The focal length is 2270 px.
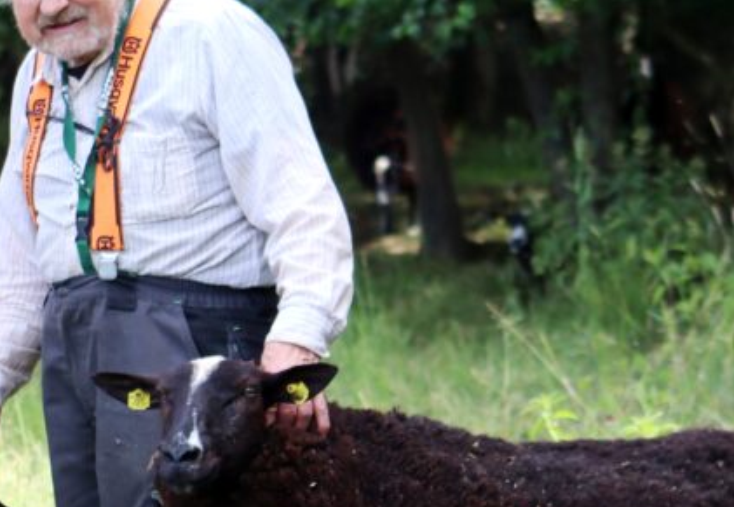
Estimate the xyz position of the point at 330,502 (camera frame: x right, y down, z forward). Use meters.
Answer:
(-0.09, 0.61, 5.54)

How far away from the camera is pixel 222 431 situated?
530cm

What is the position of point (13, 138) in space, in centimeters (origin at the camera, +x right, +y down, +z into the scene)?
(-92, -30, 586)

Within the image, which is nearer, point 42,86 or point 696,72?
point 42,86

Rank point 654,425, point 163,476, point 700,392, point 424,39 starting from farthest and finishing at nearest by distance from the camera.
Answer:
point 424,39 → point 700,392 → point 654,425 → point 163,476

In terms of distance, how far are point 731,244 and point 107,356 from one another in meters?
8.13

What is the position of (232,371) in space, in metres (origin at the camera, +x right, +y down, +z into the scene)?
(-0.32, 0.28, 5.35)

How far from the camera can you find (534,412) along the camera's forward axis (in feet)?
34.3

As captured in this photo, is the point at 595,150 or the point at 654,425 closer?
the point at 654,425

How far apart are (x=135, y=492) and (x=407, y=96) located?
12689 millimetres

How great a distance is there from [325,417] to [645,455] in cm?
95

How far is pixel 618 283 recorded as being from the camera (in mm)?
13416

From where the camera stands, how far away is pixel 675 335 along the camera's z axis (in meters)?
11.3

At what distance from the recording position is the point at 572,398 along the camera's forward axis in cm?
1027

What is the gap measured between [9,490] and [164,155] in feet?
15.1

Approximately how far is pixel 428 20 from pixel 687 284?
10.9 feet

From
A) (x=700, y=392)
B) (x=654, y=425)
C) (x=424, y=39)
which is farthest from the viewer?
(x=424, y=39)

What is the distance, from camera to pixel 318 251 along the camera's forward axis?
17.4ft

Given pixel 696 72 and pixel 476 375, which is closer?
pixel 476 375

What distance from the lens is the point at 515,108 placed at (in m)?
27.6

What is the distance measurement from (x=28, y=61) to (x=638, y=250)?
8160 mm

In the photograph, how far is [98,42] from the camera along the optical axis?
5441 mm

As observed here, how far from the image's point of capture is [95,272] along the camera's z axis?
557cm
